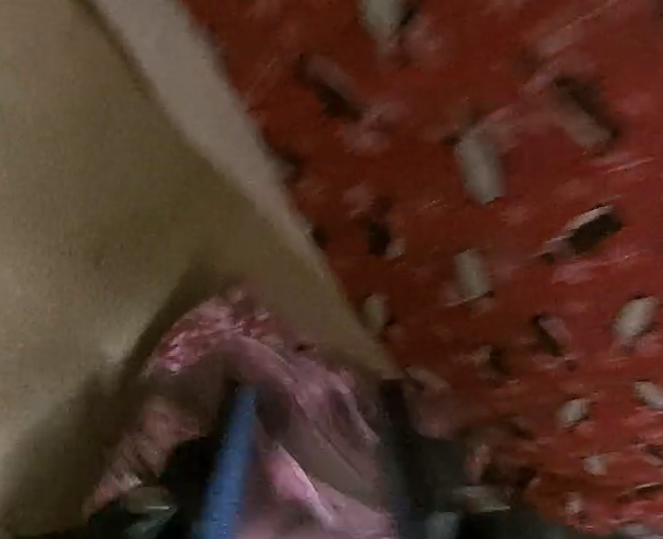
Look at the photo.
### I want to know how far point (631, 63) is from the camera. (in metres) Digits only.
0.184

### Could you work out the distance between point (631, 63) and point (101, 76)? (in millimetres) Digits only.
196

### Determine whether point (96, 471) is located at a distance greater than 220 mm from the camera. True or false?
False.

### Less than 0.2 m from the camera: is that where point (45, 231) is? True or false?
True.

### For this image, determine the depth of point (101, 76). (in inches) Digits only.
5.6

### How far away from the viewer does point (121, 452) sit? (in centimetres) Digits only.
13.2

